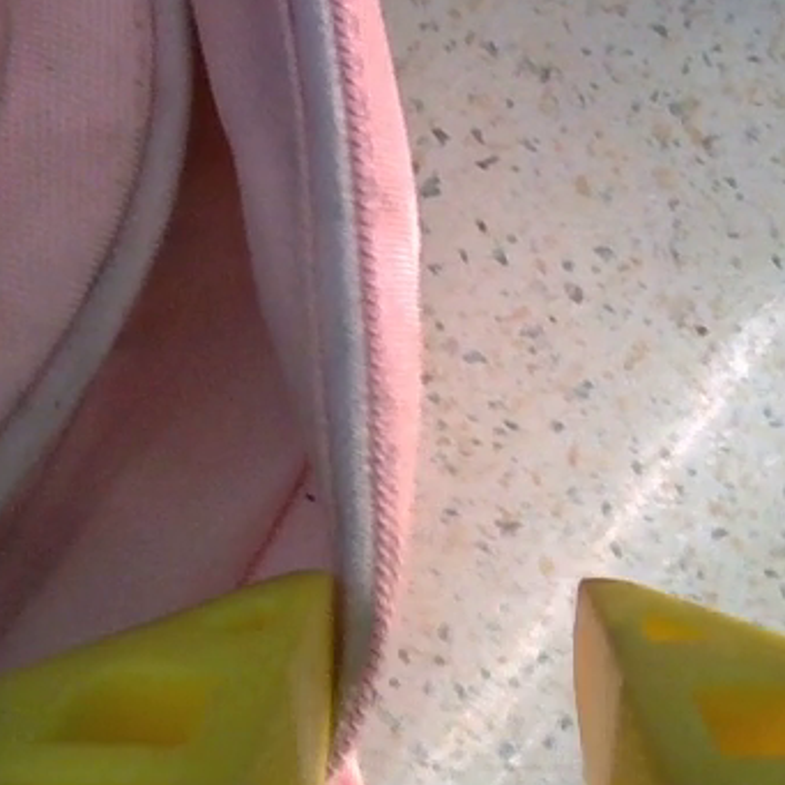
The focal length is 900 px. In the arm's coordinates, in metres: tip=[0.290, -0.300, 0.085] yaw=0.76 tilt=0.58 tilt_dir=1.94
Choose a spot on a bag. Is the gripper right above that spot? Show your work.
Bag: pixel (63, 229)
Spot straight below the gripper: (364, 510)
Gap right in the image ~ -0.049 m
Gap up in the image ~ 0.048 m
Image right, in the arm's axes = (cos(yaw), sin(yaw)) = (cos(0.76), sin(0.76)) = (0.725, 0.689)
Image up, in the arm's axes = (-sin(yaw), cos(yaw)) = (-0.689, 0.725)
Move = gap right * image right + gap up * image up = -0.049 * (0.725, 0.689) + 0.048 * (-0.689, 0.725) = (-0.069, 0.001) m
Goal = tip + move = (0.290, -0.300) + (-0.069, 0.001) = (0.221, -0.299) m
Length of the move = sqrt((-0.069)**2 + 0.001**2) = 0.069 m
Lined up (within 0.02 m)? 0.069 >= 0.02, so no
